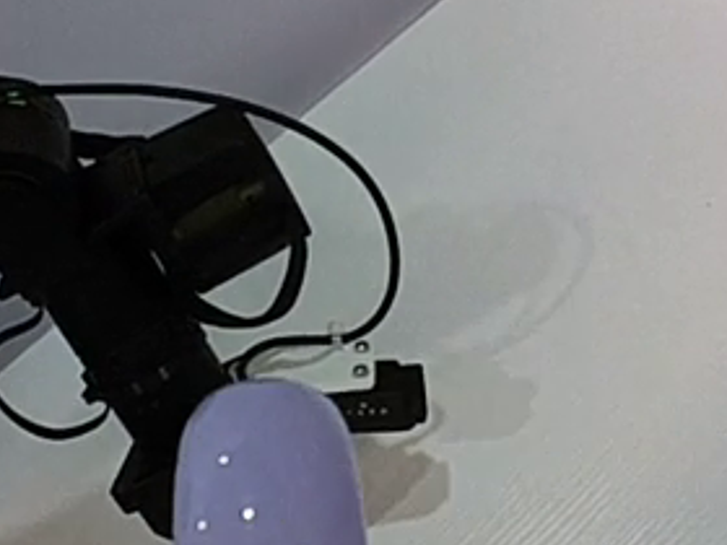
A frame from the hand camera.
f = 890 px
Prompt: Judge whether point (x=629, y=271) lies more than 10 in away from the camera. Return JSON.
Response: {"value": true}

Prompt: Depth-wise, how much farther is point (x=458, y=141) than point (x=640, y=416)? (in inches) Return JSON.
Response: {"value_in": 7.8}

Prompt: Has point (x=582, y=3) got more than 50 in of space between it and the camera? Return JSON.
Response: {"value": false}

